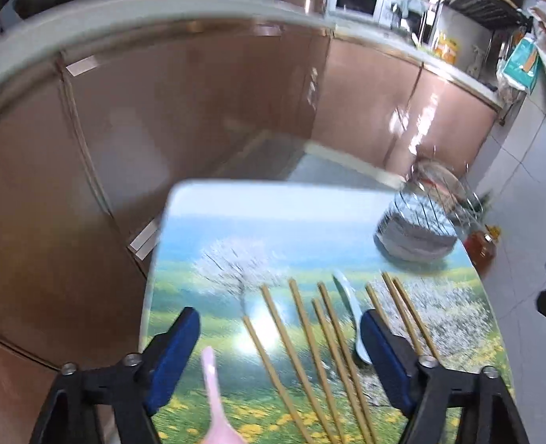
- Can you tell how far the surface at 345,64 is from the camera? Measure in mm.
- ~976 mm
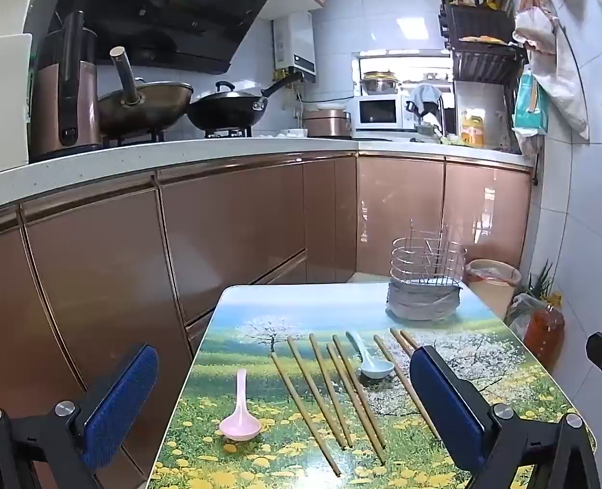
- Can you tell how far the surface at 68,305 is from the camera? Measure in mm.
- ~354 mm
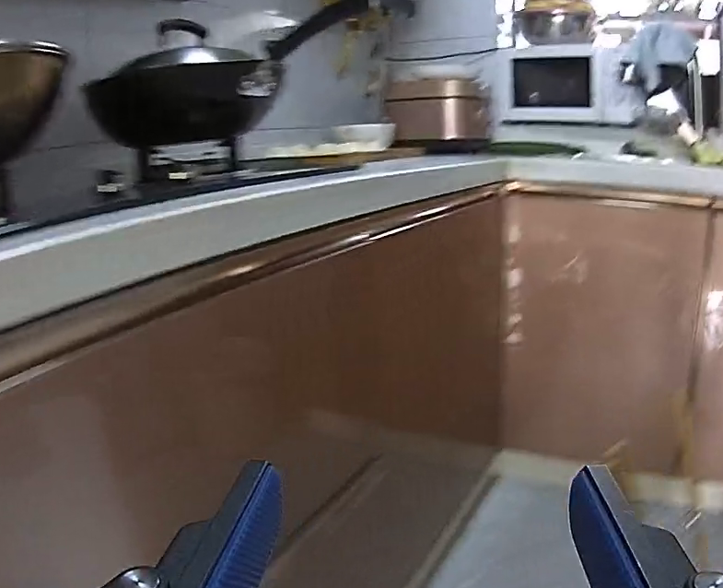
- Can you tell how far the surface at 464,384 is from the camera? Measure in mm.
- ~1083 mm
